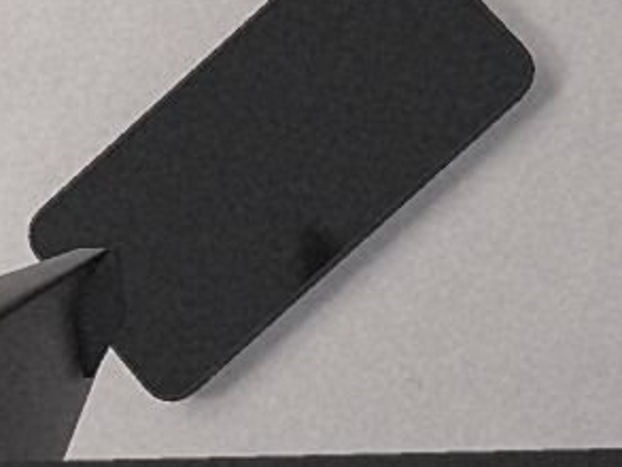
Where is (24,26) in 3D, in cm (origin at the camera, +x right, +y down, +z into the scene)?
(-9.0, -6.5, 25.8)

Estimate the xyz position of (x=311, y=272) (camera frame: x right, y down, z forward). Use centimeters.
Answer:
(0.0, 1.1, 23.6)

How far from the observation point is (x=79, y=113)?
0.26m

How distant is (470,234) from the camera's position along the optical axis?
23.7cm

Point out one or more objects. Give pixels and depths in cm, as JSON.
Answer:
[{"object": "phone", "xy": [287, 149], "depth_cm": 23.7}]

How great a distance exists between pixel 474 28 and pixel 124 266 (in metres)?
0.12

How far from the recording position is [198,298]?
0.24m

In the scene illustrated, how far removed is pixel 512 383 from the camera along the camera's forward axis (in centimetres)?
23.6

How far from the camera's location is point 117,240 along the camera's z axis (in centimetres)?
24.6

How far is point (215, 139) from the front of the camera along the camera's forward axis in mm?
240

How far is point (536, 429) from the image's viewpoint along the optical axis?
0.771 feet

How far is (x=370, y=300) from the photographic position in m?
0.24
